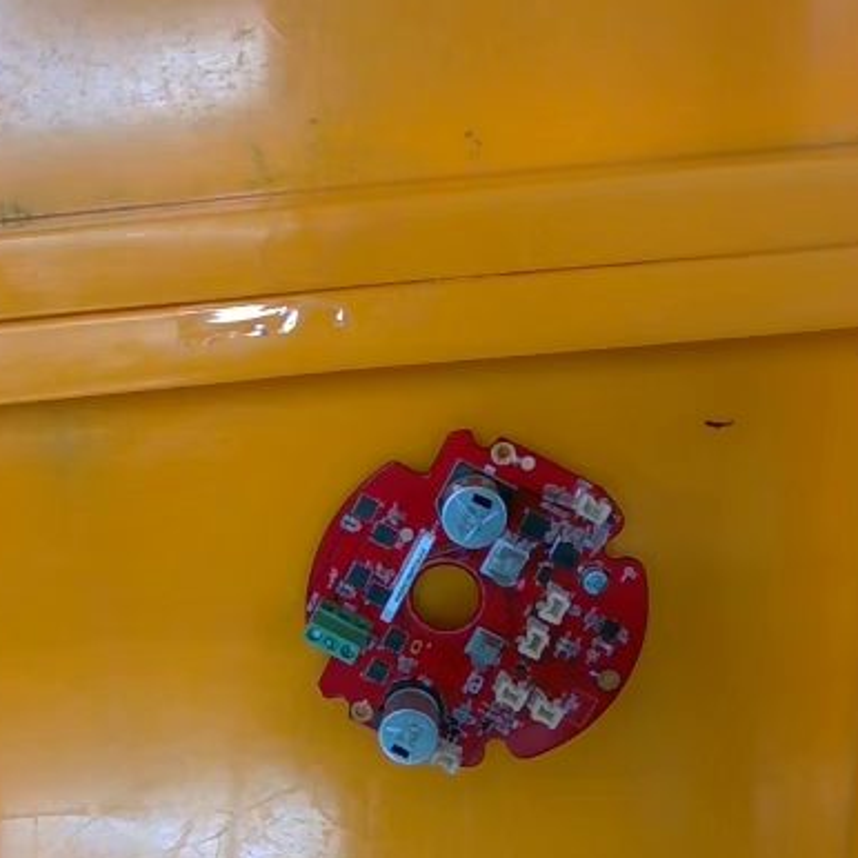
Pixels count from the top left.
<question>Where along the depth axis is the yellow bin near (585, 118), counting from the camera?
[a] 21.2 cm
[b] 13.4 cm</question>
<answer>a</answer>
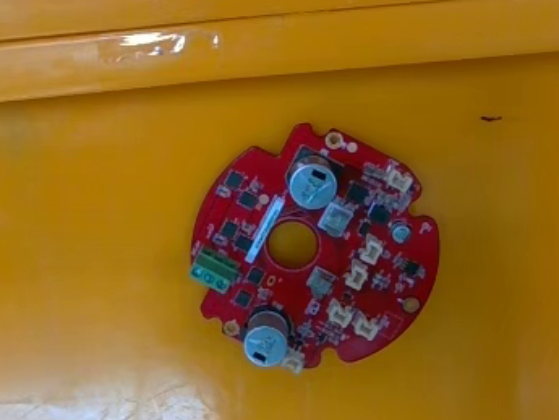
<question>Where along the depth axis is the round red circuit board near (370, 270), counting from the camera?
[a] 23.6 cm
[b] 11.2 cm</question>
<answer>a</answer>
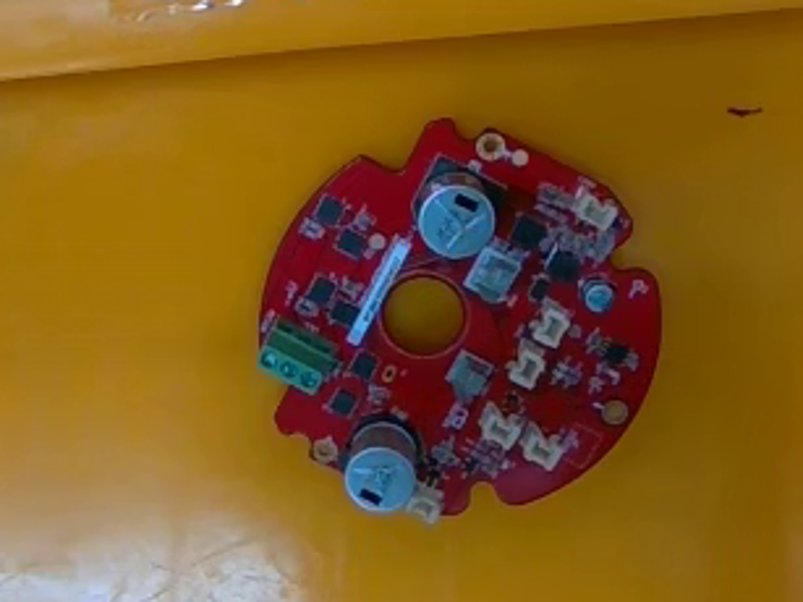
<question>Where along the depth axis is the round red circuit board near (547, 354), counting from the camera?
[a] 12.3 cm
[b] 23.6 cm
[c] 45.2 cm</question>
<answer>b</answer>
